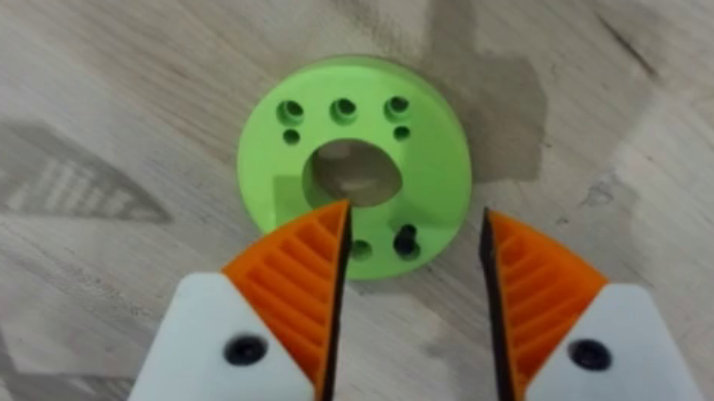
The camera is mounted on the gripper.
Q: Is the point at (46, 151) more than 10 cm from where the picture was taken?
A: yep
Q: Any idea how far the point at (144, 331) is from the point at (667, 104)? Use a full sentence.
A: A string stretched from the point at (144, 331) to the point at (667, 104) would measure 25.6 cm.
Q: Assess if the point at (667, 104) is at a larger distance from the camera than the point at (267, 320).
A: yep
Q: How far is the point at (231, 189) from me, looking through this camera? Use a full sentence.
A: The picture puts the point at (231, 189) at a depth of 24.1 cm.
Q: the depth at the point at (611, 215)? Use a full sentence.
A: Relative to the camera, the point at (611, 215) sits at a depth of 22.2 cm.
